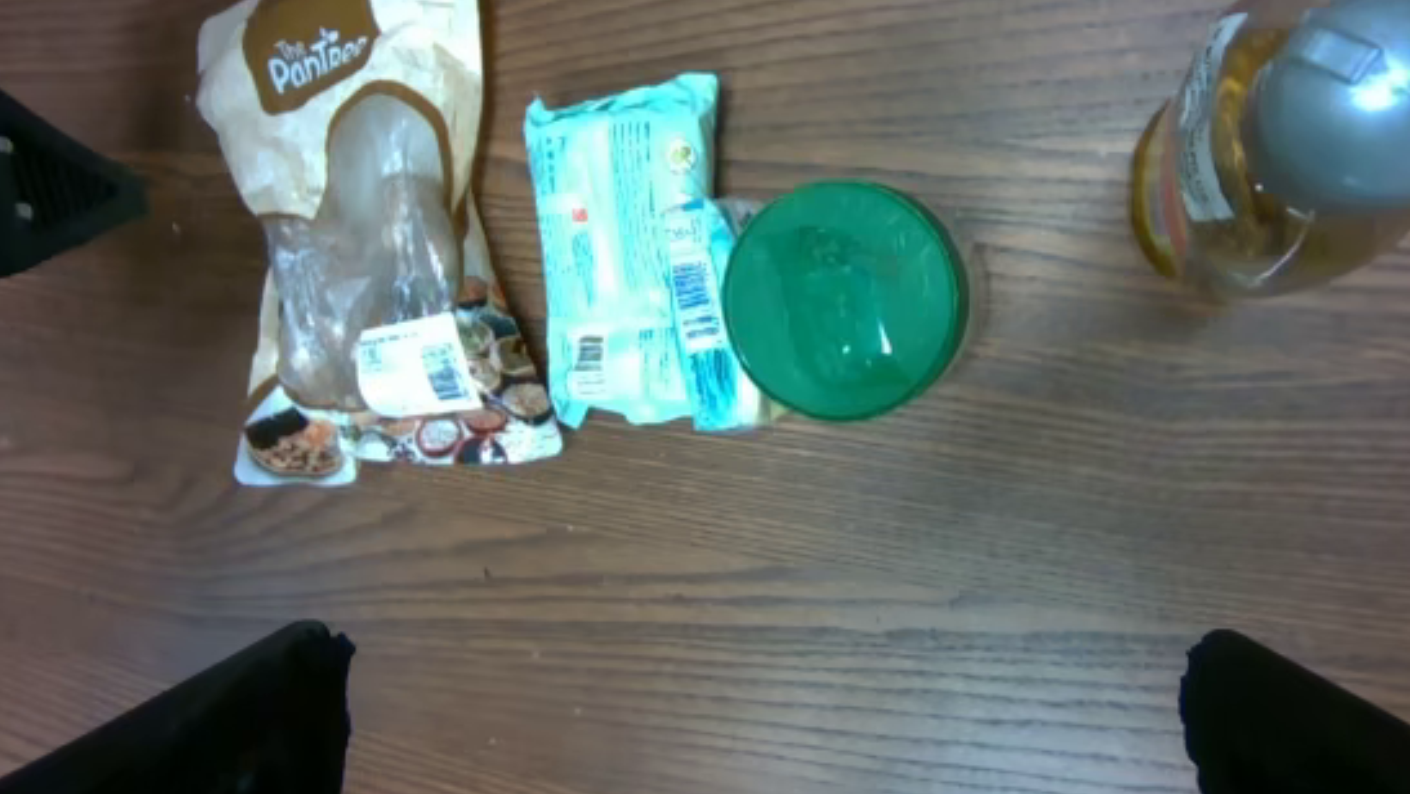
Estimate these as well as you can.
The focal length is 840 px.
The green-lidded jar width? Tell me briefly.
About 0.066 m.
Let me check the distance from the green-lidded jar at (849, 287) to the white barcode label at (413, 359). Tell me briefly.
Looks like 0.195 m.
Find the distance between the white barcode label at (413, 359) and the camera. Tell me briefly.
Close to 0.328 m.
